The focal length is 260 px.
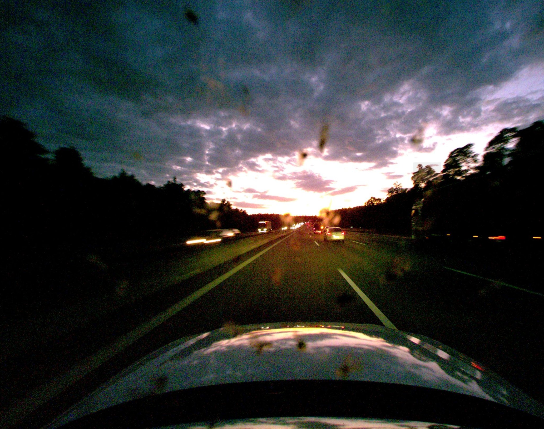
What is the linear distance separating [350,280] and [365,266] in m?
2.68

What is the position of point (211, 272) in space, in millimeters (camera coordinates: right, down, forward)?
(-2008, 1943, 8735)

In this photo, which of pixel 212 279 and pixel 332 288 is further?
pixel 212 279

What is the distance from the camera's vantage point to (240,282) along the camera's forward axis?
7.19 meters

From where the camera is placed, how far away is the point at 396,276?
280 inches

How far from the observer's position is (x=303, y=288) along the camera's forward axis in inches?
242

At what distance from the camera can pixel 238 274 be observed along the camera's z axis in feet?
27.1

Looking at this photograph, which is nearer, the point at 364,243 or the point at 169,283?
the point at 169,283

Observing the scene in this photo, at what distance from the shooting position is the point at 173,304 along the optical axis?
523 centimetres

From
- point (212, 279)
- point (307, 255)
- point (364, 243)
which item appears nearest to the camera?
point (212, 279)

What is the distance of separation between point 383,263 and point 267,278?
16.7 feet

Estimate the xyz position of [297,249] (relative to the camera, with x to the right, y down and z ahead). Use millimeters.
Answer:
(1697, 2315, 17035)

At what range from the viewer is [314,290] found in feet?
19.4

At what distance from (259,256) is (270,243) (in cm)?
1046

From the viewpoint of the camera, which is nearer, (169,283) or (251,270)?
(169,283)

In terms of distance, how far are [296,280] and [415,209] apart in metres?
16.8

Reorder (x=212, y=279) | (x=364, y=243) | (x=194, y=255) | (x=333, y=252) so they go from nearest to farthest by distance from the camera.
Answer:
(x=212, y=279), (x=194, y=255), (x=333, y=252), (x=364, y=243)

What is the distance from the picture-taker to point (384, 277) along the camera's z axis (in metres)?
7.02

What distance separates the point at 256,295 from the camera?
572cm

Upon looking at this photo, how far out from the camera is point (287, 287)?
6335mm

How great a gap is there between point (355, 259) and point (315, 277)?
4319 mm

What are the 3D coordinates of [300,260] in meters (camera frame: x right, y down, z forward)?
(1.24, 2.01, 11.09)

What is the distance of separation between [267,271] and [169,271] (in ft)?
10.0
